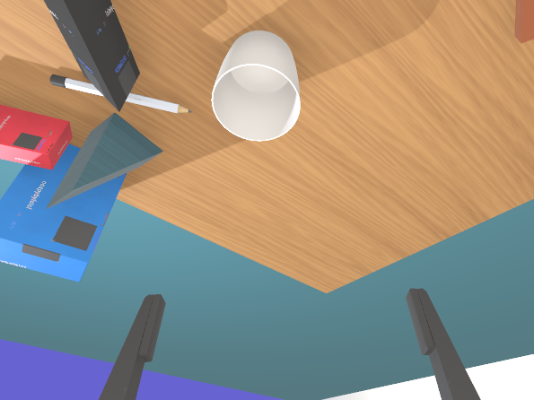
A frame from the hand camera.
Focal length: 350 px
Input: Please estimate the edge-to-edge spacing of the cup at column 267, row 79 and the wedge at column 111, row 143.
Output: 5.1 inches
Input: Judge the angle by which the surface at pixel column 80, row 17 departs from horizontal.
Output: 90 degrees
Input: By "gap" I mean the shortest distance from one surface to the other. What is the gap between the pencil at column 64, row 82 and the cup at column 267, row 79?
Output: 2.3 inches
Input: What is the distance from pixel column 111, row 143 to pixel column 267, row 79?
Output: 6.8 inches
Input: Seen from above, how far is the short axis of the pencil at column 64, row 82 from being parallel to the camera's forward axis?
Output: 13 degrees
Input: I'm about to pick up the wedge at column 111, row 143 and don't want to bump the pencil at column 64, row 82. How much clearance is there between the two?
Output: 0.9 inches
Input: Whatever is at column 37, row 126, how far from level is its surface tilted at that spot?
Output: 90 degrees
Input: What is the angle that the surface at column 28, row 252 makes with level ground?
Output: 0 degrees
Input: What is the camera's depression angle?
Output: 41 degrees
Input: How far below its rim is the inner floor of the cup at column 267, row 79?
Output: 2.6 inches
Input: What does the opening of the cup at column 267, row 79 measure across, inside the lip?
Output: 2.8 inches
